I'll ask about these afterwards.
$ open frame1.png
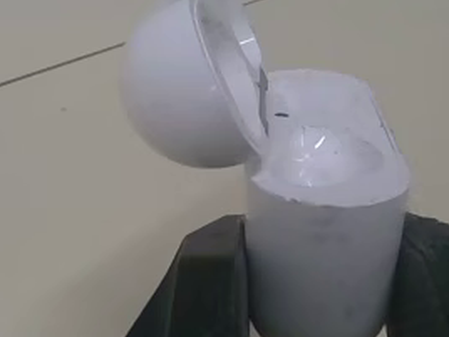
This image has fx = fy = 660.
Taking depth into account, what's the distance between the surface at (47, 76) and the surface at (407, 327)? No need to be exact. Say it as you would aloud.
one hundred eighty millimetres
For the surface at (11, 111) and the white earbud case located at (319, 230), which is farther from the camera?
the surface at (11, 111)
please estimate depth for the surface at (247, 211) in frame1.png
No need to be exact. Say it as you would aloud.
eighty-four millimetres
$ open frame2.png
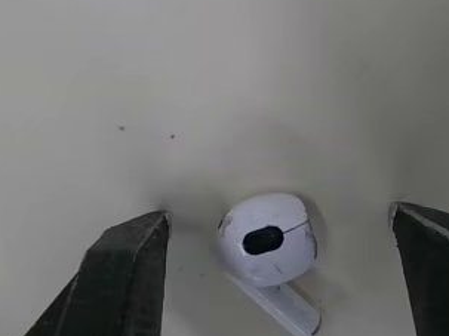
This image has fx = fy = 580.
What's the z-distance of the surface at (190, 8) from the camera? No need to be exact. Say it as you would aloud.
ninety-three millimetres
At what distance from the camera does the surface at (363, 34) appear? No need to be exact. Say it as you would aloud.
ninety-two millimetres
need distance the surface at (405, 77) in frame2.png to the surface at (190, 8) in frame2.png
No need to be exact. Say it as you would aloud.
thirty-six millimetres
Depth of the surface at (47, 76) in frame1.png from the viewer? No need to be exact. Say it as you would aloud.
two hundred twenty-nine millimetres
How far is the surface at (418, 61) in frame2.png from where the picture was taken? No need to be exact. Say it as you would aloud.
ninety-two millimetres
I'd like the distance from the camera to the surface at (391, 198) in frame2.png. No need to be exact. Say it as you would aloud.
one hundred one millimetres
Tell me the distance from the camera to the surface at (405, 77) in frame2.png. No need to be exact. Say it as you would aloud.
ninety-three millimetres
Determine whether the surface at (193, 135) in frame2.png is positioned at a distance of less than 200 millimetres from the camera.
yes
